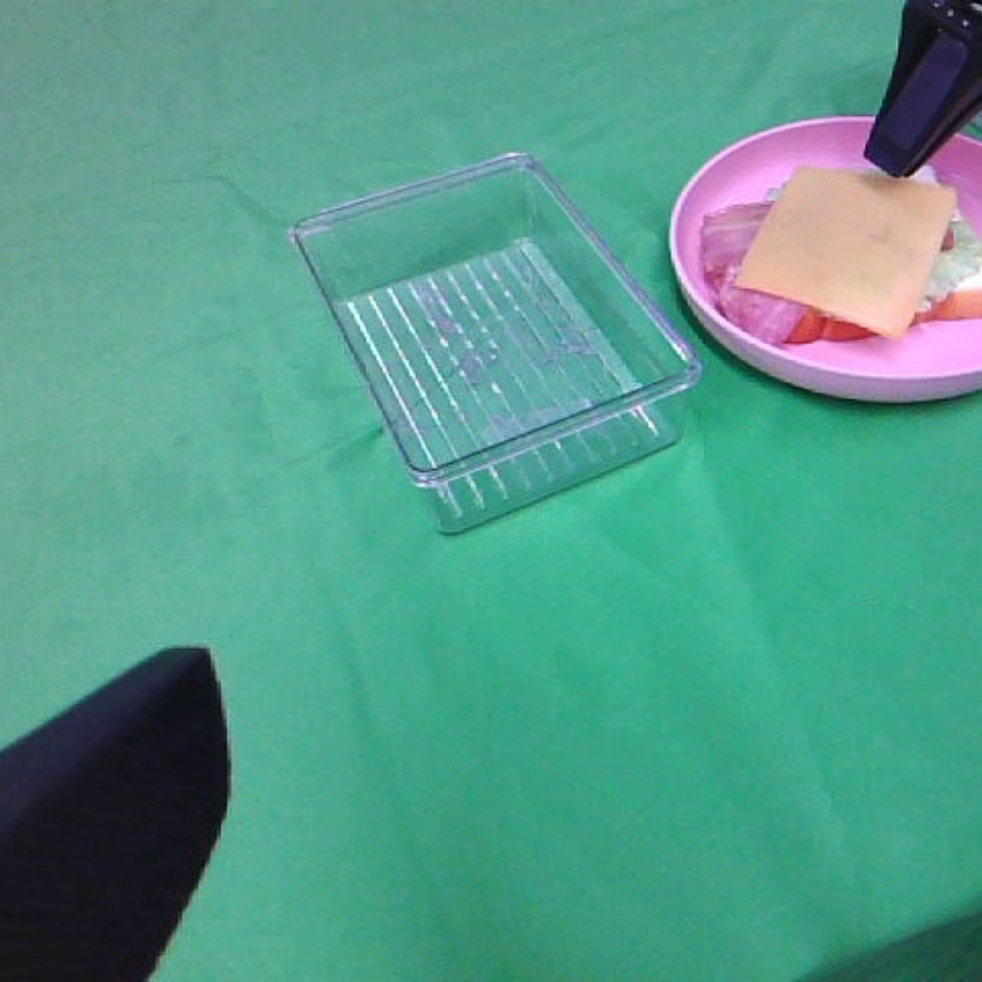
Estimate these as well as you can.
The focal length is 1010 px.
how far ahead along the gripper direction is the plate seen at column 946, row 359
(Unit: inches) 14.7
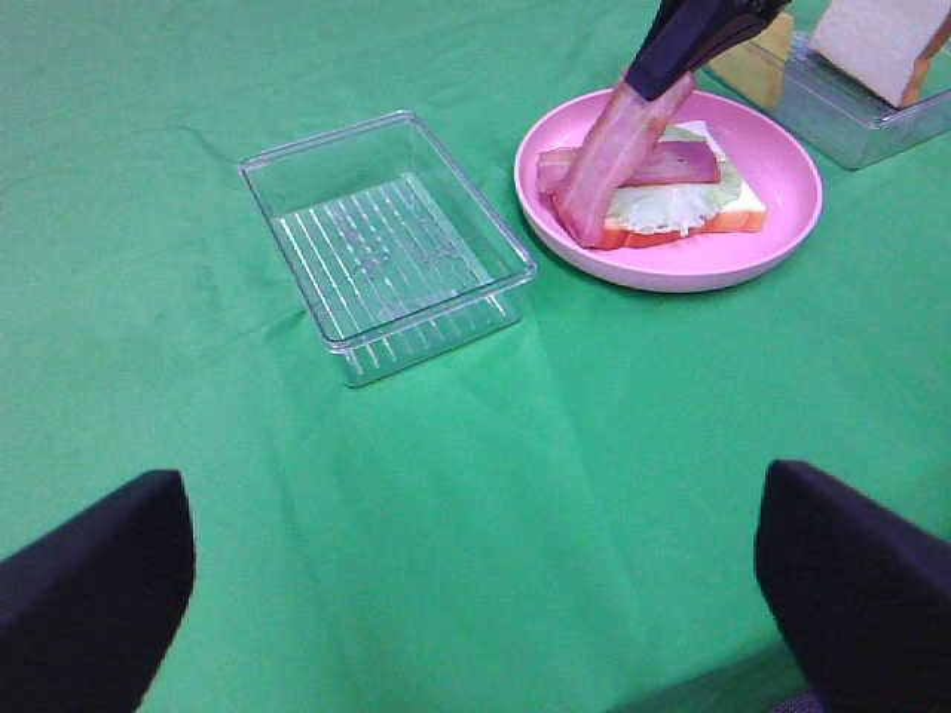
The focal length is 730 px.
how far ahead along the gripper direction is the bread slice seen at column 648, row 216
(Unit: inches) 15.2
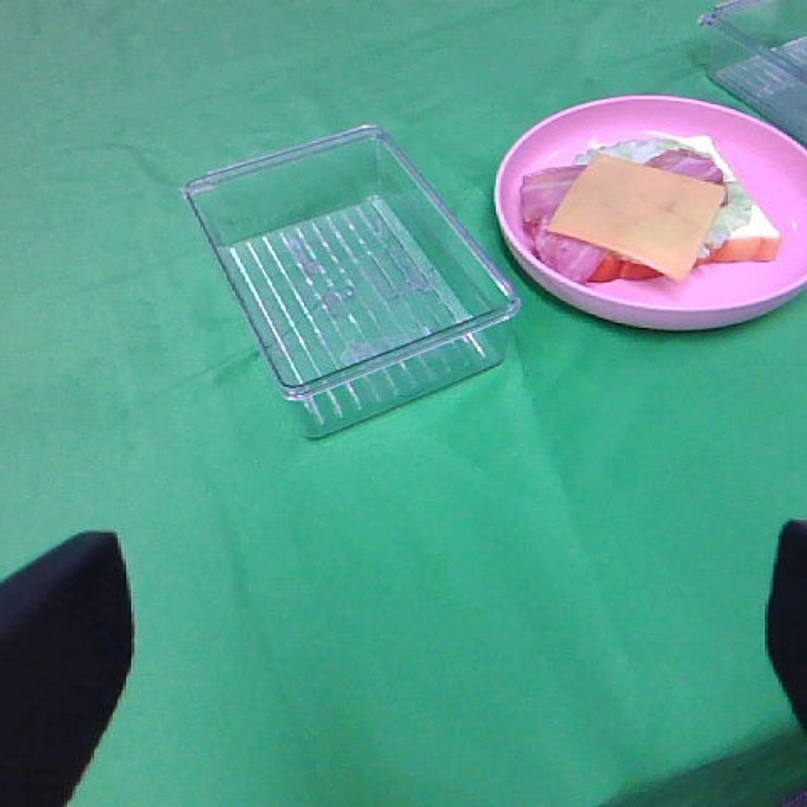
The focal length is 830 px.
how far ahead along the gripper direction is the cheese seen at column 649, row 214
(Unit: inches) 15.8
